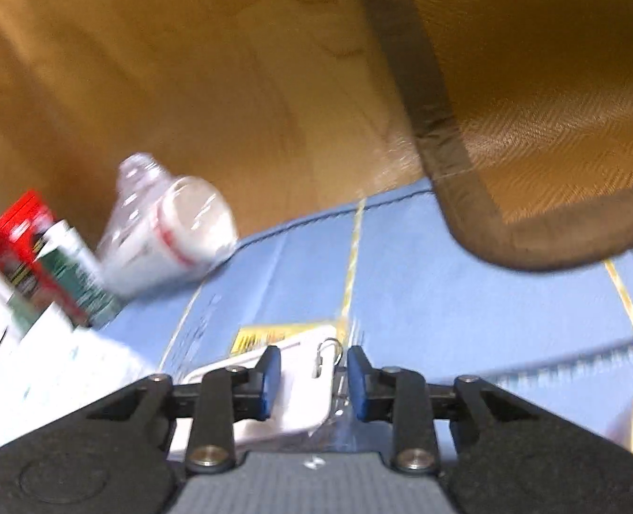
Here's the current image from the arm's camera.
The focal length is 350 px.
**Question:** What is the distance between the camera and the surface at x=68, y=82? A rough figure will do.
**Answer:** 0.28 m.

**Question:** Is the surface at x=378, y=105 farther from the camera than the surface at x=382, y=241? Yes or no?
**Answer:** Yes.

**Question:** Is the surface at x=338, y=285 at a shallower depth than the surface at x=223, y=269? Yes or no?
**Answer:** Yes.

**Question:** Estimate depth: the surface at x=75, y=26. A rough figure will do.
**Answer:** 0.23 m.

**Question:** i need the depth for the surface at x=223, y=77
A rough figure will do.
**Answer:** 0.28 m.

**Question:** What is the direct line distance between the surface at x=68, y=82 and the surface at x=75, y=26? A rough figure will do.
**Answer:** 0.07 m.

